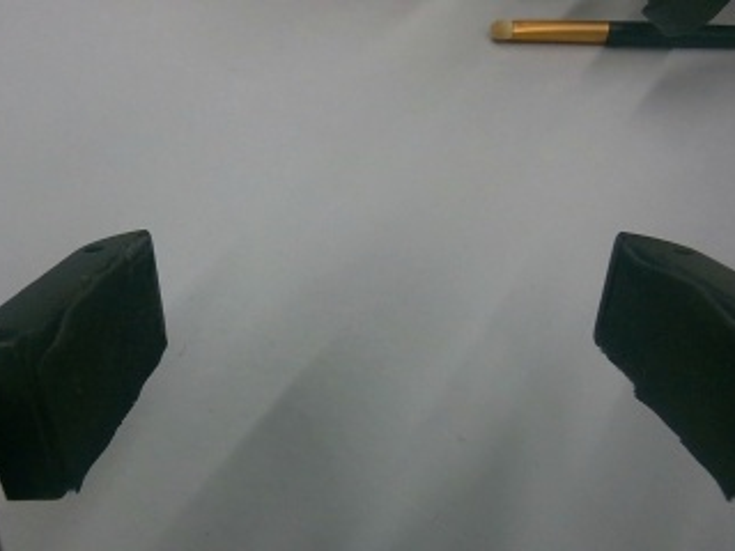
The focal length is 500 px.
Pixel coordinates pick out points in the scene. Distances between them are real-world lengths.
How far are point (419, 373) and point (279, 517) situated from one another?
0.161 feet

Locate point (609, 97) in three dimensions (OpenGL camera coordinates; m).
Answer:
(0.088, 0.065, -0.184)

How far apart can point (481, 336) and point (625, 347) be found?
50 millimetres

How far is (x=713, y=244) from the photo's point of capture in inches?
5.97

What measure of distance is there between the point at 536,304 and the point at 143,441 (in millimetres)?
110

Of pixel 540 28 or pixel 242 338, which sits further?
pixel 540 28

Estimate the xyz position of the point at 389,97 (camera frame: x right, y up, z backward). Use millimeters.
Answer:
(8, 66, -185)

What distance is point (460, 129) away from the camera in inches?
6.91

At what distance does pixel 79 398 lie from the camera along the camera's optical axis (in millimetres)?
67

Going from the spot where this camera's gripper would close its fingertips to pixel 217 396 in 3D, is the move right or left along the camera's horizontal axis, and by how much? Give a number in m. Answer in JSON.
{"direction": "left", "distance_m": 0.040}

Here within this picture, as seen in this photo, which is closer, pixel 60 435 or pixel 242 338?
pixel 60 435

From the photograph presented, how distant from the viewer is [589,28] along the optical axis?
194 millimetres

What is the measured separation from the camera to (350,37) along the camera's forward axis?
204 mm

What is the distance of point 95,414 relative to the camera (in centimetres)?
7.1

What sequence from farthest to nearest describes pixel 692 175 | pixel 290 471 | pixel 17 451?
pixel 692 175
pixel 290 471
pixel 17 451

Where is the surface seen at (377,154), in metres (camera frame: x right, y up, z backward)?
(0.003, 0.041, -0.170)

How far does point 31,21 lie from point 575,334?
25.6 cm

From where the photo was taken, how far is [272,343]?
0.446 ft

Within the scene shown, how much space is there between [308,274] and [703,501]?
0.366 ft

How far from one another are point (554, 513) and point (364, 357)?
58 mm

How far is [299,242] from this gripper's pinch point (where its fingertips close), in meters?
0.050

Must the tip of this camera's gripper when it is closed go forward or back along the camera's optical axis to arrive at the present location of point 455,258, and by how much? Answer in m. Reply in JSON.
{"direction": "forward", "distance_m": 0.042}

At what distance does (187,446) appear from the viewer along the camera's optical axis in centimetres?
12.2

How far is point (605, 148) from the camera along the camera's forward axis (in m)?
0.171

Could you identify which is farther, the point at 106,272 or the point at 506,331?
the point at 506,331

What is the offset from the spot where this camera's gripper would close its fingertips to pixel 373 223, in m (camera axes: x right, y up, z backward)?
(0.001, 0.011, -0.048)

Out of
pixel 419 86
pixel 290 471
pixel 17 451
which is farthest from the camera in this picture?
pixel 419 86
